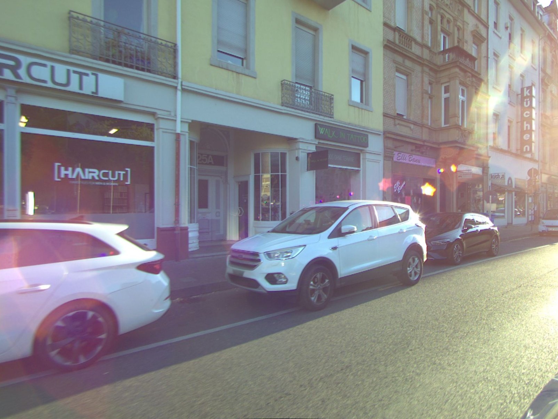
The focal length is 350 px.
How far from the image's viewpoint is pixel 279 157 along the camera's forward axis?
14571mm

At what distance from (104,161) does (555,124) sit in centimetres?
3684

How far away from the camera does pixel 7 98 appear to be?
22.7 ft

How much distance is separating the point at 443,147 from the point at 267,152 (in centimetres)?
1008

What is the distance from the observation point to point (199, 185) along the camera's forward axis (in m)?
12.8

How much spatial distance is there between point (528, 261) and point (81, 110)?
39.0 ft

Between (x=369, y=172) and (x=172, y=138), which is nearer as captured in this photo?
(x=172, y=138)

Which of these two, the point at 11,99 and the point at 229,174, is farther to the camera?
the point at 229,174

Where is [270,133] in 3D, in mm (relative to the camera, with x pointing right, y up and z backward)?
(-300, 2504, -11836)

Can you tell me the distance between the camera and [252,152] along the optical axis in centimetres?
1231

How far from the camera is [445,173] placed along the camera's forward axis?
1871 cm

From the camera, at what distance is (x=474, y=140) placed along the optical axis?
17978 millimetres

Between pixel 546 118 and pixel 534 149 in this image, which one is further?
pixel 546 118

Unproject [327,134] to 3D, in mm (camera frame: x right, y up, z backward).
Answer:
(1734, 2566, -12310)

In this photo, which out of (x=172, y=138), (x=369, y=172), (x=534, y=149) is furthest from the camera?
(x=534, y=149)

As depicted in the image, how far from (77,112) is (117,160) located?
423 cm

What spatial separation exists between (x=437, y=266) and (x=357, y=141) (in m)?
6.30

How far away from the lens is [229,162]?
13135 millimetres

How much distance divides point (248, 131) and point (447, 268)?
7.72m

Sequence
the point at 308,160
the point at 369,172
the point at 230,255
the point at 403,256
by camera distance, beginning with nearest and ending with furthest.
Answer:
the point at 230,255, the point at 403,256, the point at 308,160, the point at 369,172

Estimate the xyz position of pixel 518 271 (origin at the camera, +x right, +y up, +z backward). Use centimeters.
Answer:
(554, -137, -792)

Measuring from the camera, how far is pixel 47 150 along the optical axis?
11.6 metres

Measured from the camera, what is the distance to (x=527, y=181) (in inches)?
1055
